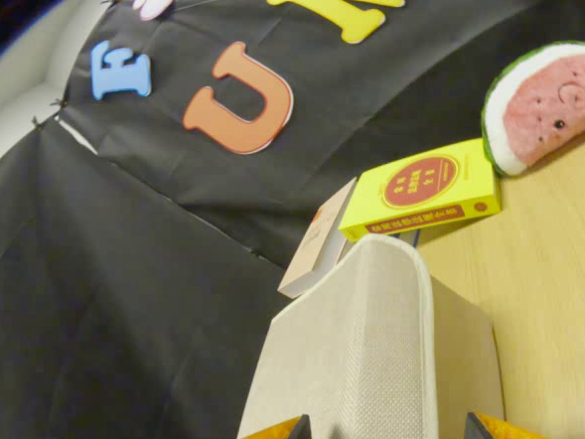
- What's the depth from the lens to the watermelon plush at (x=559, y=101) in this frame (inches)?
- 11.1 inches.
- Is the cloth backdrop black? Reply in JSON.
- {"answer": "yes"}
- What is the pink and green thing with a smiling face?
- It is a plush toy shaped like a watermelon slice.
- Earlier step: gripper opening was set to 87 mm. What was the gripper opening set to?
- 87 mm
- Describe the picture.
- A tilted view of a light wooden surface holding a beige fabric-like object, a few other items and a plush toy, with colorful letters on a black cloth behind.
